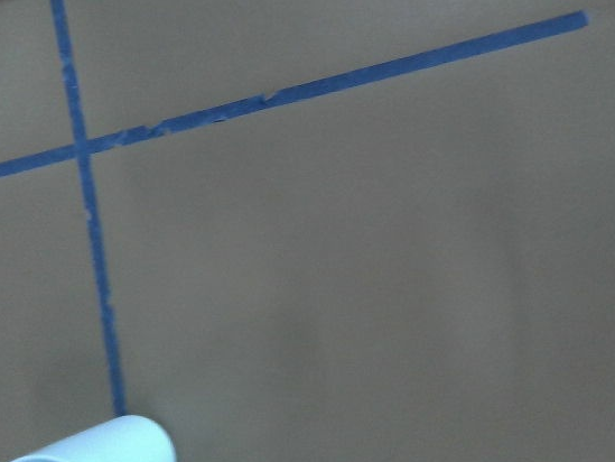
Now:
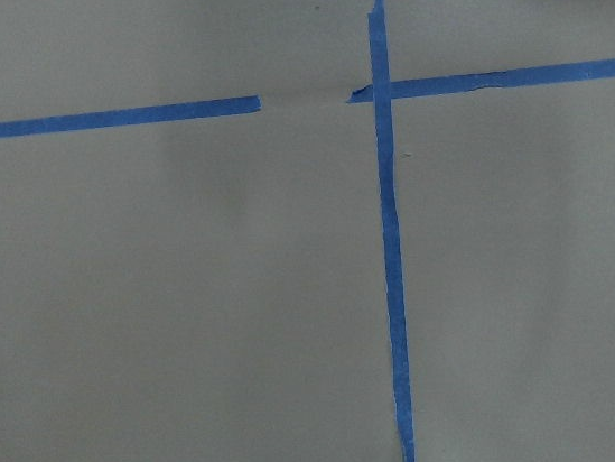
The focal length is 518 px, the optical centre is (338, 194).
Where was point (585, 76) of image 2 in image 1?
out of view
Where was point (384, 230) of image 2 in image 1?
out of view
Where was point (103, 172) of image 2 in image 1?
[417, 118]
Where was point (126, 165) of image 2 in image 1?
[441, 107]
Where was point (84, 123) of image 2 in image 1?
[390, 73]
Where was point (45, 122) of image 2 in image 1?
[347, 78]
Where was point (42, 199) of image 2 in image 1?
[352, 156]
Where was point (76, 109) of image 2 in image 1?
[380, 59]
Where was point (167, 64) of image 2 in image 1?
out of view
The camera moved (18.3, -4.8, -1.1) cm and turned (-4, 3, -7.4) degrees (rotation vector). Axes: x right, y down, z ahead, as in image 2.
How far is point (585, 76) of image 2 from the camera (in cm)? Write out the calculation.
Match in image 1: out of view, so can't triangulate
Depth by eye ~ 28.5 cm
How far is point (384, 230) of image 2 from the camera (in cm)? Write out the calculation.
Match in image 1: out of view, so can't triangulate
Depth by eye ~ 30.0 cm
